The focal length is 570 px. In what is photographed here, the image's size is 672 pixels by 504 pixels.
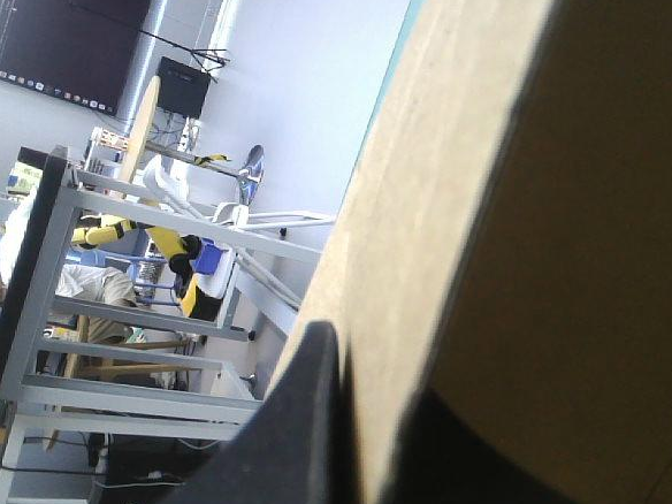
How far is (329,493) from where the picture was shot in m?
0.066

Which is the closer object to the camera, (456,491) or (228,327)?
(456,491)

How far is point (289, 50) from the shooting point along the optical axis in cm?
384.2

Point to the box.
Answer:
(533, 196)

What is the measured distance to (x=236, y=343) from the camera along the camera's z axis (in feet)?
11.019

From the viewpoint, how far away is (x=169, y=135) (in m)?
5.336

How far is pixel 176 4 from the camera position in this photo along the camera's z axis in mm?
5111

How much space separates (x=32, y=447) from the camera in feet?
8.130

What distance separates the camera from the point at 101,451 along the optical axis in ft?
7.588

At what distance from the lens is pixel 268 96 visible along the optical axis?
13.006 ft

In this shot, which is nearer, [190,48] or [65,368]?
[65,368]

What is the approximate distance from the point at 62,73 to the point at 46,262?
3.765m

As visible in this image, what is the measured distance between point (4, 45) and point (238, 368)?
347.7 cm

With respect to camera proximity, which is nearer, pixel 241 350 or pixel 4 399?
pixel 4 399

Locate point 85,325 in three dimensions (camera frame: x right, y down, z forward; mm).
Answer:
(-1473, 427, 3438)

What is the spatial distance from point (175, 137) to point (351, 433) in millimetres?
5600

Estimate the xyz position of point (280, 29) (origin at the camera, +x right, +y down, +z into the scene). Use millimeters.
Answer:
(-412, -1647, 4121)

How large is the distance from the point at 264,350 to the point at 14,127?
3.345m
